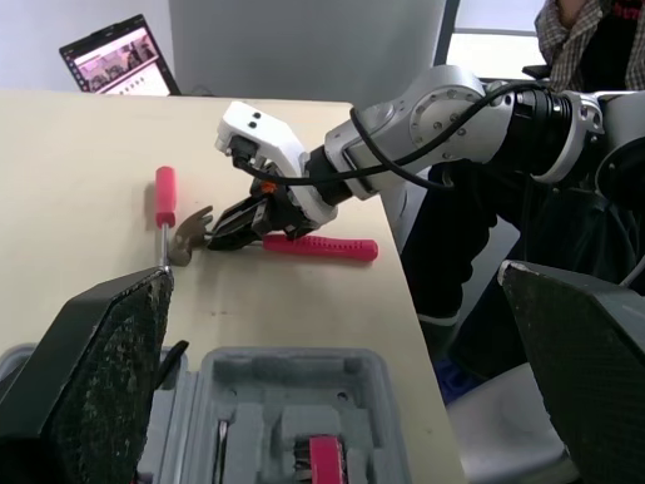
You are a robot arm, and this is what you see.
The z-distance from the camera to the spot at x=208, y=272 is 40.6 centimetres.
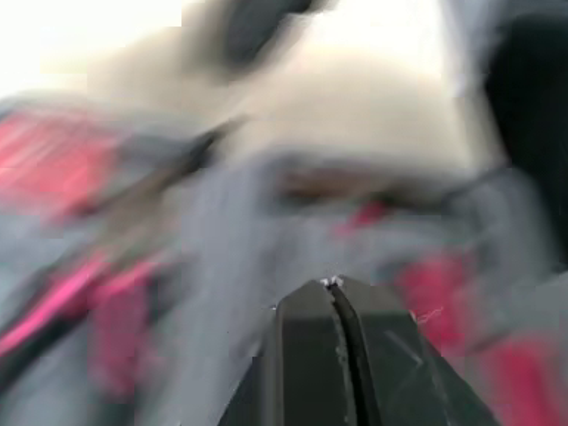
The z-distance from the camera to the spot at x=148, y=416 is 16.0 centimetres.
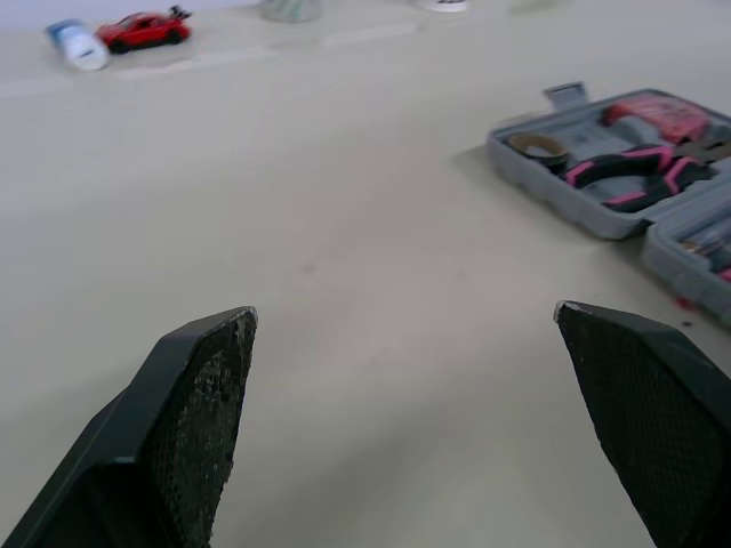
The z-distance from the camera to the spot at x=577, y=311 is 9.5 centimetres.
